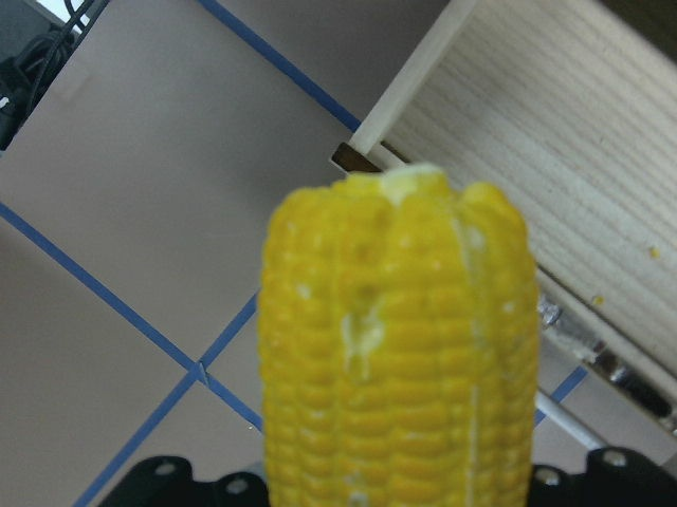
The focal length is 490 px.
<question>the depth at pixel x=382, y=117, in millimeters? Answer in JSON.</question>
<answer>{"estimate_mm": 219}</answer>
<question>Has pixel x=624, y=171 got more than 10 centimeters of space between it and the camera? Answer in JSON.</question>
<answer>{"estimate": true}</answer>
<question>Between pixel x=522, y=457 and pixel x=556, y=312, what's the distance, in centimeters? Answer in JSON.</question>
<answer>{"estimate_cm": 13.1}</answer>
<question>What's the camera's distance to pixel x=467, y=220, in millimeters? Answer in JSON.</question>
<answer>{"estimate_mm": 93}</answer>
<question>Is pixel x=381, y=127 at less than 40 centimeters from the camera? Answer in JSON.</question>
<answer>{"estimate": true}</answer>
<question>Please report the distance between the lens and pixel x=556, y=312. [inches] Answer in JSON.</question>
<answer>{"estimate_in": 8.5}</answer>
